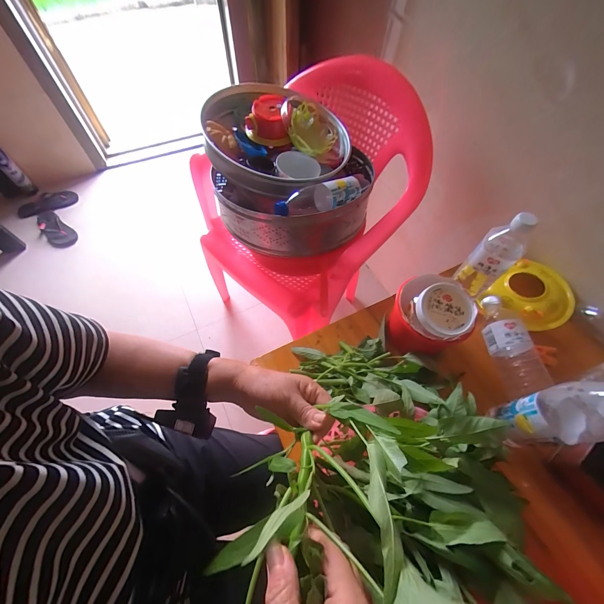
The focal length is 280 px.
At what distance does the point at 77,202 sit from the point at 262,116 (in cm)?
126.1

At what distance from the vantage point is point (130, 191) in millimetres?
1430

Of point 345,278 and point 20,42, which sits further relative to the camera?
point 20,42

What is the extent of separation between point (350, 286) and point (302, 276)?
15.82 inches

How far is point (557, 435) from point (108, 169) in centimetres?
197.9

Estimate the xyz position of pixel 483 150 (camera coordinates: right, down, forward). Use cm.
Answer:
(53.5, -44.5, 82.6)

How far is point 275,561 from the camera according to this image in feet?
0.67

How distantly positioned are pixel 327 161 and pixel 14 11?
1.47 metres

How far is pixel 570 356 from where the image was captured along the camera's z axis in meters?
0.56

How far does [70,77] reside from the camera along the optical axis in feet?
4.42

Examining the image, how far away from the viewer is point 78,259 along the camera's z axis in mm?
1310

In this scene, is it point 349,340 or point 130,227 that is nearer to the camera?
point 349,340

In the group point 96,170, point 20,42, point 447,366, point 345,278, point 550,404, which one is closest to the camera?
point 550,404

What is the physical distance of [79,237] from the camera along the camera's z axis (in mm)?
1342

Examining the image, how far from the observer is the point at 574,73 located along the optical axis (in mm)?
612

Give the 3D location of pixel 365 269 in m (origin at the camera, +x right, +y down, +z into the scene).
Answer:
(0.286, -0.144, 1.261)

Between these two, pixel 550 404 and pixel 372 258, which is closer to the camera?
pixel 550 404

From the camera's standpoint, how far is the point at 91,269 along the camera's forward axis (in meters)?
1.30

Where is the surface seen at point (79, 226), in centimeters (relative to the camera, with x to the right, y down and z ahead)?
(-106.2, -36.1, 133.9)

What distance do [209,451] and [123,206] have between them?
142.1cm

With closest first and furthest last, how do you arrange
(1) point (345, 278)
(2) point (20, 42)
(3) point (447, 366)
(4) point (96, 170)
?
(3) point (447, 366)
(1) point (345, 278)
(2) point (20, 42)
(4) point (96, 170)

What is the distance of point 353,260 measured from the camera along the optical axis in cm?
58.4

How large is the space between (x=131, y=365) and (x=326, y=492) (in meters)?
0.29
